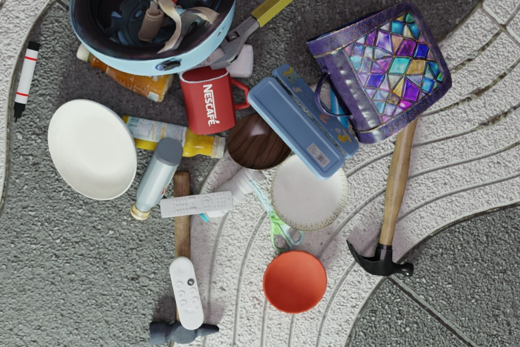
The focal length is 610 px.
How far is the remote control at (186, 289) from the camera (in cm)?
110.8
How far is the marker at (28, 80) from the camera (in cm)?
106.8
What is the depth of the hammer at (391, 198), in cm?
115.4
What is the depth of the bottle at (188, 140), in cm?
108.9
